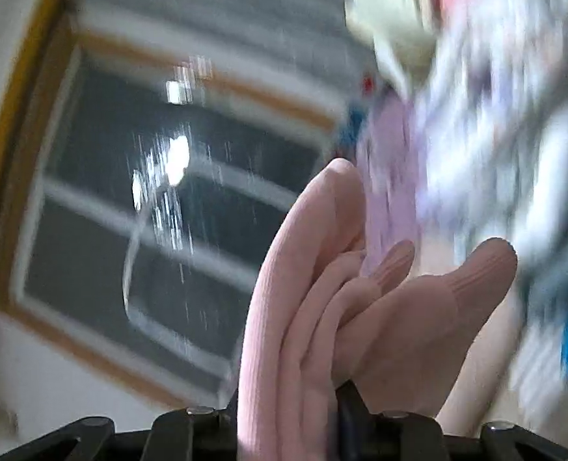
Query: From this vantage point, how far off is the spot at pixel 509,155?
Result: about 0.27 metres
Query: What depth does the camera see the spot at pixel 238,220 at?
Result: about 1.95 metres
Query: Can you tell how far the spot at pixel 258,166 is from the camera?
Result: about 1.92 metres
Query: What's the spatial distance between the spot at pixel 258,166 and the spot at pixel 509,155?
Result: about 1.67 metres
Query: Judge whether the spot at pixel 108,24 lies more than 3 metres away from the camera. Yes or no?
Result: no
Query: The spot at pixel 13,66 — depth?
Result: about 1.81 metres
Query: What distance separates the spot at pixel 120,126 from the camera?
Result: about 2.03 metres
